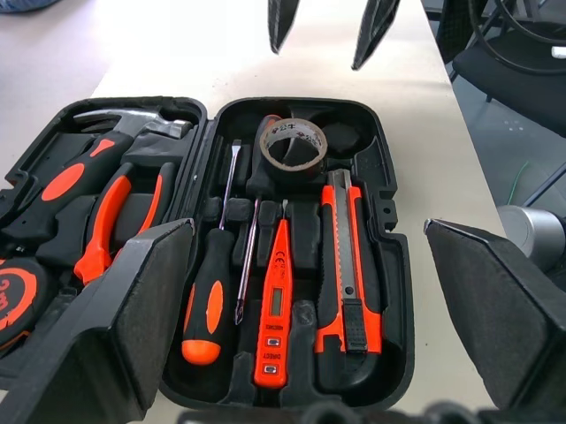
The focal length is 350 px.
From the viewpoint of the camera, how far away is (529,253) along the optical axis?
36.4cm

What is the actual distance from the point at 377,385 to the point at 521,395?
0.13 meters

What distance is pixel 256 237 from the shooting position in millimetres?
238

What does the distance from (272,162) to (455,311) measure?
17.9 centimetres

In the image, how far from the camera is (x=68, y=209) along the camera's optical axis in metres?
0.25

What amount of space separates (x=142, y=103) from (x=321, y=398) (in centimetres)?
28.6

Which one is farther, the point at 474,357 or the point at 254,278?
the point at 254,278

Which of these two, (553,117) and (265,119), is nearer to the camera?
(265,119)

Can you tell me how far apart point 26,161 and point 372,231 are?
27.6 centimetres

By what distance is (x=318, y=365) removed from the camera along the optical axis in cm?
18.9

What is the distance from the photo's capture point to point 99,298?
0.06 meters

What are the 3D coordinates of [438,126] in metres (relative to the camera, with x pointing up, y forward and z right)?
(0.083, 0.329, 0.147)

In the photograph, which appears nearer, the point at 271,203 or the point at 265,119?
the point at 271,203

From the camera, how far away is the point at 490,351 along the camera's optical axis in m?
0.07

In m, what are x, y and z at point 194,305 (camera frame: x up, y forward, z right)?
(-0.053, 0.205, -0.052)

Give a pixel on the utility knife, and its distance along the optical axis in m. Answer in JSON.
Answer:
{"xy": [346, 266], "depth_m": 0.219}

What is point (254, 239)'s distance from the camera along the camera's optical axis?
23.6cm

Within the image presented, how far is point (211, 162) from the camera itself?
274mm

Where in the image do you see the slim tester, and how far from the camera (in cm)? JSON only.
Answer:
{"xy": [273, 308], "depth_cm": 20.4}
